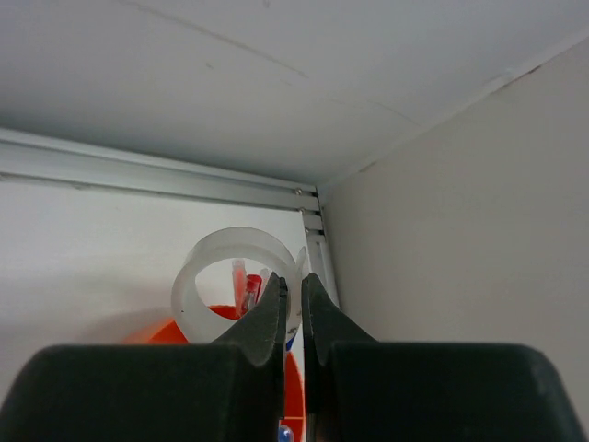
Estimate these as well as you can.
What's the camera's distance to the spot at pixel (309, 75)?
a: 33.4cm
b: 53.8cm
a
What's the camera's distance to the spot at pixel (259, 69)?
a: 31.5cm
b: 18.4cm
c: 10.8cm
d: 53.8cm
a
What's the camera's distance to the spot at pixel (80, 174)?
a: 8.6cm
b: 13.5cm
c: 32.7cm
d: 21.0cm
c
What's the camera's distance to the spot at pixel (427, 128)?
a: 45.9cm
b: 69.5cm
a
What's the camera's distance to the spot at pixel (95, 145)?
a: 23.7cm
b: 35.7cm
b
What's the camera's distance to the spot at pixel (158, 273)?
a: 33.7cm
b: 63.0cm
a
